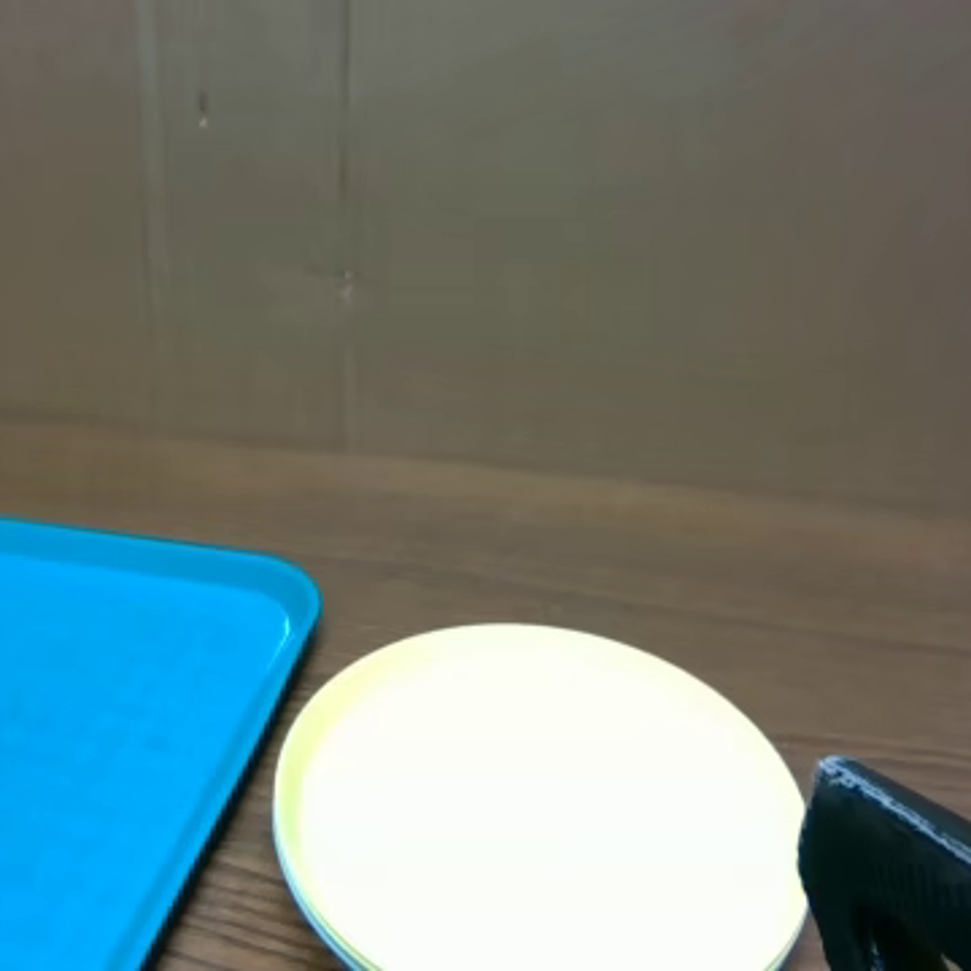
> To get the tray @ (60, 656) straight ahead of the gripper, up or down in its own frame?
down
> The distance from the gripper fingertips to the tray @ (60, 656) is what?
~0.360 m
